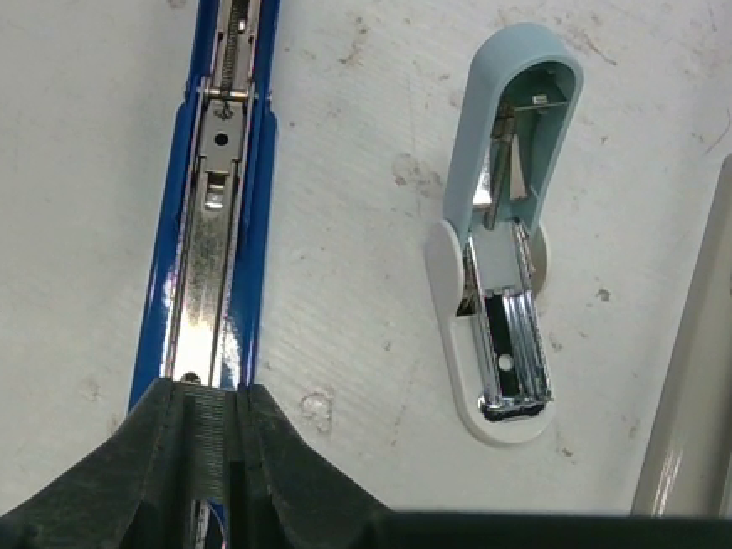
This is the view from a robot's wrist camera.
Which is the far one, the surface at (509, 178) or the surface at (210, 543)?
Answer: The surface at (509, 178)
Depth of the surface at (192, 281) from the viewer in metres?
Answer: Roughly 0.189 meters
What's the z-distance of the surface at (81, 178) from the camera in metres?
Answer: Roughly 0.219 meters
